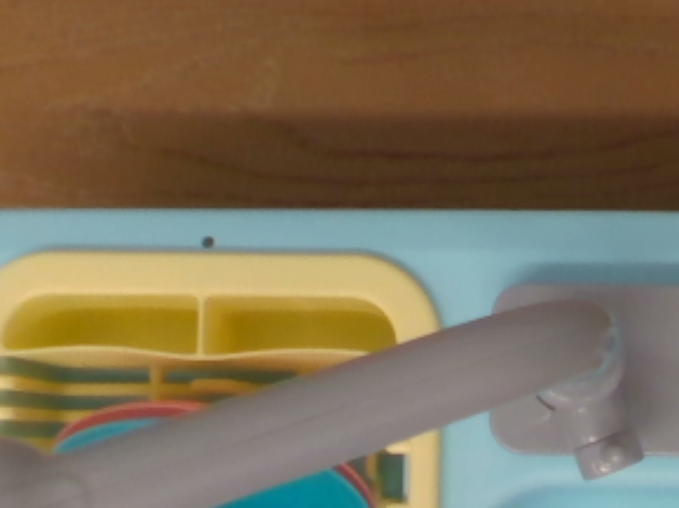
Could you work out the distance between point [535, 488] and point [490, 188], in cm?
Answer:
15.2 cm
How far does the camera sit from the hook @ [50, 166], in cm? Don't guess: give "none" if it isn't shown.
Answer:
none
At what distance from the camera does point [450, 179] appear, in cm?
Answer:
53.9 cm
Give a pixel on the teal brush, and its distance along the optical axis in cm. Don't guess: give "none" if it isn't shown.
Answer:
none
